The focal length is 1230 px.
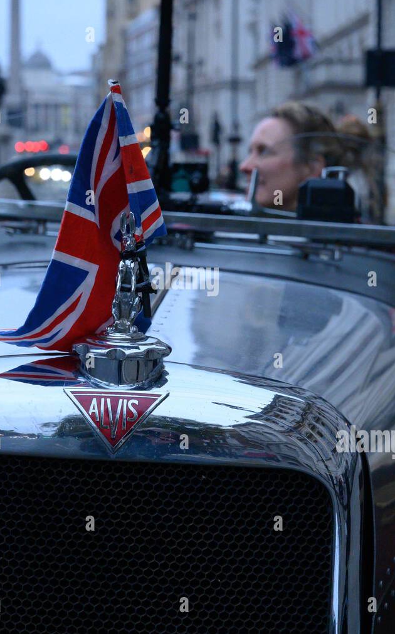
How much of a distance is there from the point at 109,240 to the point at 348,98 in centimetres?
4913

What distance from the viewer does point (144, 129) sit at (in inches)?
180

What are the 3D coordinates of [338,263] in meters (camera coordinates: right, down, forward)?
(0.37, -0.14, 3.25)

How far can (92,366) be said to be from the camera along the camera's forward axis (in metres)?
1.97

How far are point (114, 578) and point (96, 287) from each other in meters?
0.49

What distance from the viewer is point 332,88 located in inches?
1963

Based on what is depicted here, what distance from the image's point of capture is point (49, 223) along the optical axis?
354 centimetres

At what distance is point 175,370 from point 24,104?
4410cm

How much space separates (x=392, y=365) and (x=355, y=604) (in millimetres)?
674

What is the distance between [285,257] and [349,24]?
51.3 metres

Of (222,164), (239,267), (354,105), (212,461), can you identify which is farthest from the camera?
(222,164)

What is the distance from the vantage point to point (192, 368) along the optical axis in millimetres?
2085

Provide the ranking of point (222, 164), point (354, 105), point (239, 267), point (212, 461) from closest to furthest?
point (212, 461) → point (239, 267) → point (354, 105) → point (222, 164)

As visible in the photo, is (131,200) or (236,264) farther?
(236,264)

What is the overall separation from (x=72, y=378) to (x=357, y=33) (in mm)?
51642

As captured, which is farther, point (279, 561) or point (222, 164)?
point (222, 164)

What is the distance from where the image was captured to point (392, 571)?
232 cm

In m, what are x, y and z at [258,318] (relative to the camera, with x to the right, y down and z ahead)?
(0.13, 0.00, 2.58)

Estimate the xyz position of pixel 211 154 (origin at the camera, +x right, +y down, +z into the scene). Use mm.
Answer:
(834, -9626, 72450)

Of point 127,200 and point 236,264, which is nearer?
point 127,200

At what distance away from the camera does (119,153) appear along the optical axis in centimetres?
210

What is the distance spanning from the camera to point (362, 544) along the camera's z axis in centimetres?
212

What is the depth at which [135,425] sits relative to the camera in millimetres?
1911
